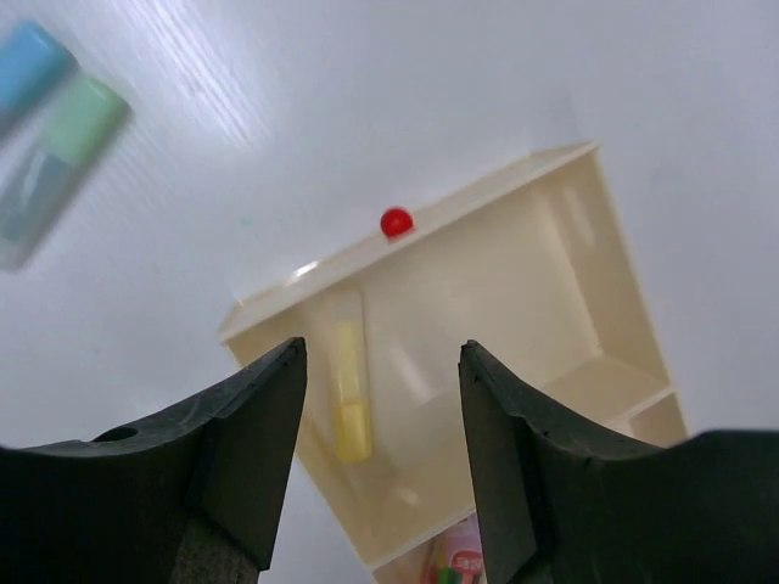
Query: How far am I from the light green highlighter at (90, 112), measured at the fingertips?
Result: 8.7 in
